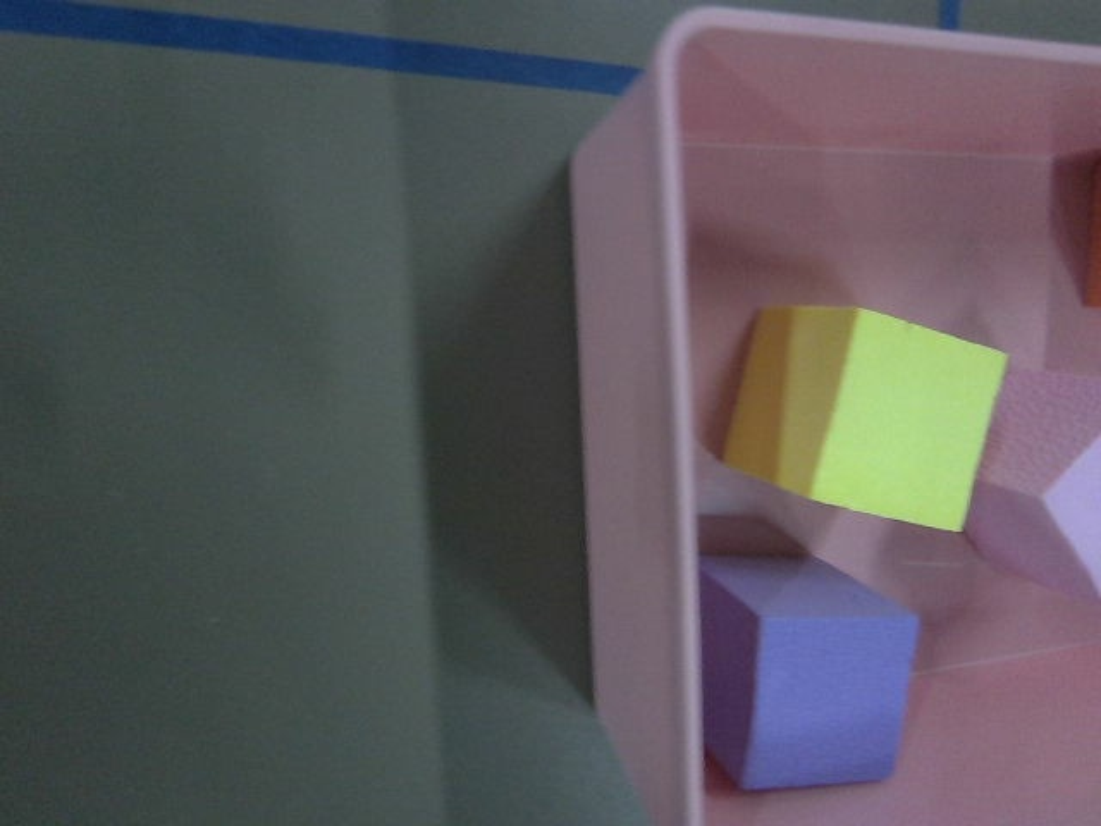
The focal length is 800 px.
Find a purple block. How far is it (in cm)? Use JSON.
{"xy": [809, 653], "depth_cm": 26.2}
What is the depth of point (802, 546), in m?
0.331
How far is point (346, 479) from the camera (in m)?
0.277
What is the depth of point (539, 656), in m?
0.305
